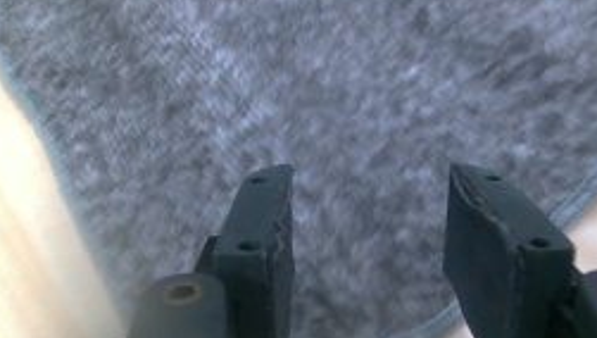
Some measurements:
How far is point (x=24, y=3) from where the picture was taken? 24.2 centimeters
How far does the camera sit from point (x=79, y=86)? 20.4 centimeters
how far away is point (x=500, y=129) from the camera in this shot 15.9 centimeters
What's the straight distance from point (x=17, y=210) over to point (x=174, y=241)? 6.0 centimeters
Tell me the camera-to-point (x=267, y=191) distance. 9.5 centimeters
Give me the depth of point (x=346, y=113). 17.4 centimeters
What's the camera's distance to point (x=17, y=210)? 17.6 centimeters
